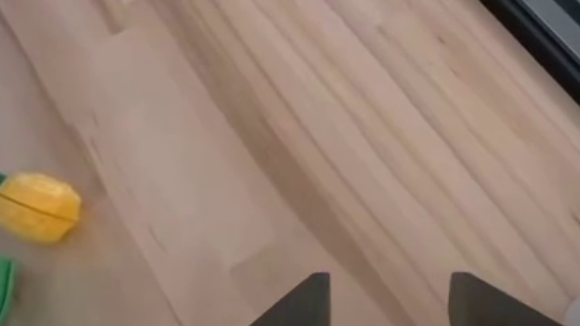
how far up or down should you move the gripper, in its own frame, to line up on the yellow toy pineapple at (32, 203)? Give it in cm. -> Down 5.4 centimeters
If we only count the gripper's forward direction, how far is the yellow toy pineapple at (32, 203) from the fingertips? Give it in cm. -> 20.2 centimeters
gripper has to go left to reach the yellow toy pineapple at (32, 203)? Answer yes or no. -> Yes
